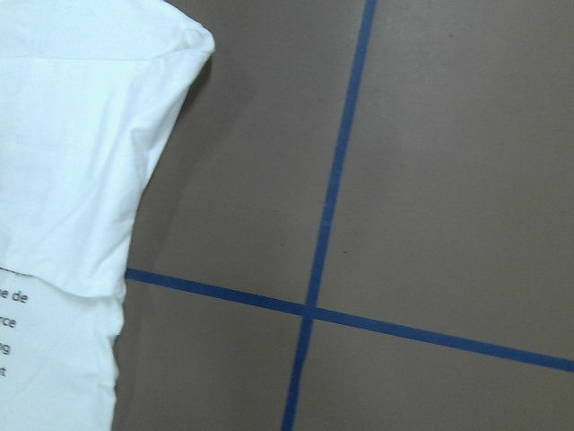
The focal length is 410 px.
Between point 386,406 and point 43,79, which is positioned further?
point 43,79

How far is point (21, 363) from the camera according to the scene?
14.25 inches

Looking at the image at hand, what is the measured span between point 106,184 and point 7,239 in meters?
0.103

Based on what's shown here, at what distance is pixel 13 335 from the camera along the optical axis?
364 mm

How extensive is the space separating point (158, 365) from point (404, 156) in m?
0.281

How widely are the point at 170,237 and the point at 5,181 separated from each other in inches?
6.27

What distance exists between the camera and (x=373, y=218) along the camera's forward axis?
0.362 m

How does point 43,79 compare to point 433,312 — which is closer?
point 433,312

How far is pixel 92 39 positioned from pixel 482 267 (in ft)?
1.326

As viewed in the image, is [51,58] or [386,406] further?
[51,58]

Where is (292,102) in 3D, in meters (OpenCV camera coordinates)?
(0.004, -0.099, 0.370)

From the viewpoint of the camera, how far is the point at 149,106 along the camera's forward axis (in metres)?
0.349

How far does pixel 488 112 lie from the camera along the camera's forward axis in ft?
1.193

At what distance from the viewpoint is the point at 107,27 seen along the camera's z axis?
38.1cm

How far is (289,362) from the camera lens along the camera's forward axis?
357 mm

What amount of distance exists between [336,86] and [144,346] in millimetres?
284

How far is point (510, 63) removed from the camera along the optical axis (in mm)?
366

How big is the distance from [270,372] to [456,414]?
16.1 centimetres

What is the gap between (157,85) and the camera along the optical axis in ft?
1.184

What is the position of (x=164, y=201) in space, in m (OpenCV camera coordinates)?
(-0.110, -0.011, 0.369)

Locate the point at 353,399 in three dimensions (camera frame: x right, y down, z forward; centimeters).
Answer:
(5.6, 15.7, 35.3)
